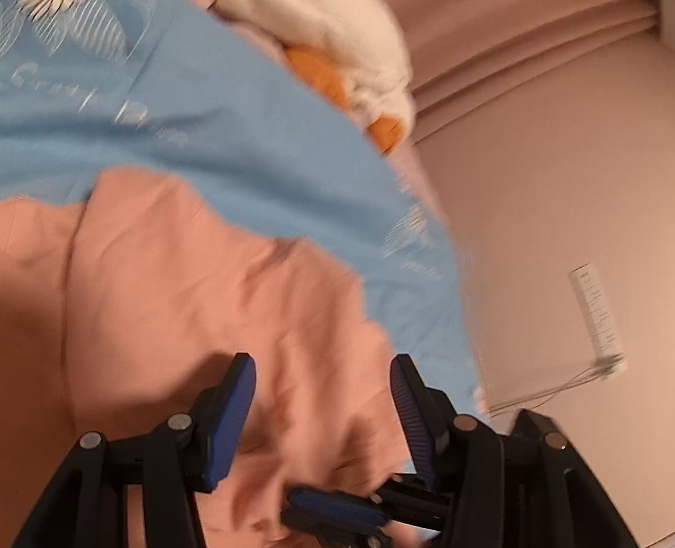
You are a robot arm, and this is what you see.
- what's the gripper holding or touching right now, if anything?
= possibly the pink fabric; contact isn't clear
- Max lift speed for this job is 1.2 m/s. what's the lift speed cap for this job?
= The lift speed cap is 1.2 m/s.
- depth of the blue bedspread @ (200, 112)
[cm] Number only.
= 17.6
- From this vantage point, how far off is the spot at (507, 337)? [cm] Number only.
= 109.5
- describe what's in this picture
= Black gripper fingers with blue pads are in front of pink and blue bedding, with a white and orange plush-looking item at the top and a white power strip on the right.
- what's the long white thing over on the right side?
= a power strip
